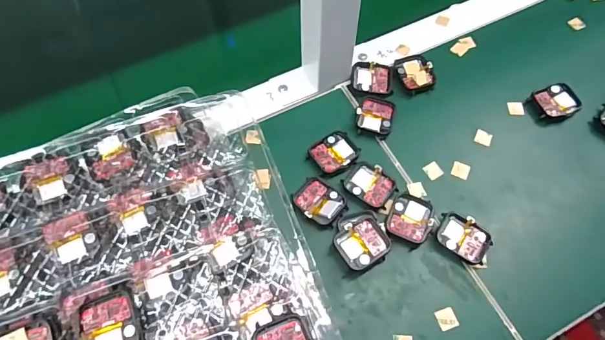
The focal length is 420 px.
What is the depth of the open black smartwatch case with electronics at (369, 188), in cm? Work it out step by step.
Endpoints: (350, 168), (393, 196)
Real span ≈ 4.7 cm
Apparent span = √((393 − 350)² + (196 − 168)²) = 51 px
Depth = focal length × real span / apparent span = 420 × 4.7 / 51 = 38.7 cm
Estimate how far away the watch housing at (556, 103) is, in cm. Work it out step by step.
Endpoints: (539, 117), (580, 100)
Real span ≈ 4.6 cm
Apparent span = √((580 − 539)² + (117 − 100)²) = 44 px
Depth = focal length × real span / apparent span = 420 × 4.6 / 44 = 43.9 cm
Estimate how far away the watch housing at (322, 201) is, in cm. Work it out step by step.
Endpoints: (300, 187), (337, 218)
Real span ≈ 4.3 cm
Apparent span = √((337 − 300)² + (218 − 187)²) = 48 px
Depth = focal length × real span / apparent span = 420 × 4.3 / 48 = 37.6 cm
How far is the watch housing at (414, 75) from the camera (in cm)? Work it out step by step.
Endpoints: (396, 74), (432, 63)
Real span ≈ 4.1 cm
Apparent span = √((432 − 396)² + (74 − 63)²) = 38 px
Depth = focal length × real span / apparent span = 420 × 4.1 / 38 = 45.3 cm
